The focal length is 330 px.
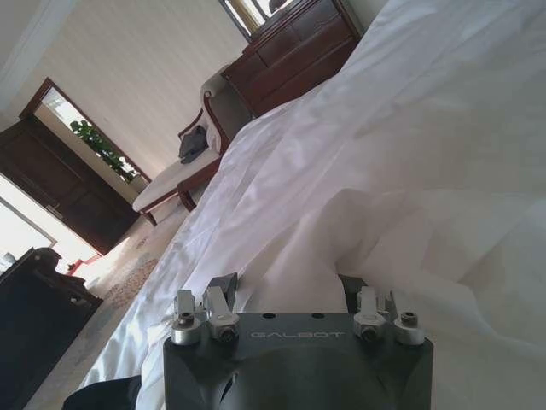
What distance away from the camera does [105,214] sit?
4816mm

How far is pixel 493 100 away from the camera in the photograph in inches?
14.13

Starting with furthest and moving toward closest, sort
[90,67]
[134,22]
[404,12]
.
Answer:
[90,67]
[134,22]
[404,12]

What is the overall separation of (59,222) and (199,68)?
2.776 metres

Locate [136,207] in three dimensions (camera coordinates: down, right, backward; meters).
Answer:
(0.000, -1.560, -3.906)

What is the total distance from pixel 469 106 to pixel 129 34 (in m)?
3.873

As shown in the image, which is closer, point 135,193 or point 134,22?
point 134,22

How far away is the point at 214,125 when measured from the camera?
3020 millimetres

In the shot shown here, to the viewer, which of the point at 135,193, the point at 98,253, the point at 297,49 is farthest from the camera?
the point at 135,193

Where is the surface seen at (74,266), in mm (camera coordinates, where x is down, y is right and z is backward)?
(841, -2778, -4733)

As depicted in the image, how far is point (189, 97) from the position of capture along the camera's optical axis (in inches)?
146.83

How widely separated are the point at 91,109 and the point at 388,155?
4.557 m

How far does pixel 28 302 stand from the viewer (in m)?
2.804

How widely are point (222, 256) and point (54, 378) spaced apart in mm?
2971

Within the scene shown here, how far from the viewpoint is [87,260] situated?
189.36 inches

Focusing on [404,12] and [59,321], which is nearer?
[404,12]

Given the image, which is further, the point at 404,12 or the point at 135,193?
the point at 135,193

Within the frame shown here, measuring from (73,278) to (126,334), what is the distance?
3.127 m

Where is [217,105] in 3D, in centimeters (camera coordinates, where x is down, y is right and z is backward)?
(-91.3, -46.9, -299.8)

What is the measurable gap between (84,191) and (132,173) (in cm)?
69.5

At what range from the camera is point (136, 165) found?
4.515m

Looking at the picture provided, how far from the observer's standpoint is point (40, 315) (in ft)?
9.348

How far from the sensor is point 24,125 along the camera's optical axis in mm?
4371
